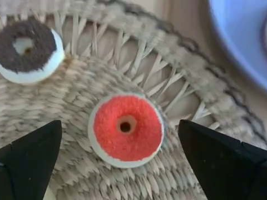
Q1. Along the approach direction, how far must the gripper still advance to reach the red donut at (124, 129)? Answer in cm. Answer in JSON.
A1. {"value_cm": 0.6}

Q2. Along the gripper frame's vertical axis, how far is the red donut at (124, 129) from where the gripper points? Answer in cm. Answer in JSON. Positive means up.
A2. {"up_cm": -0.3}

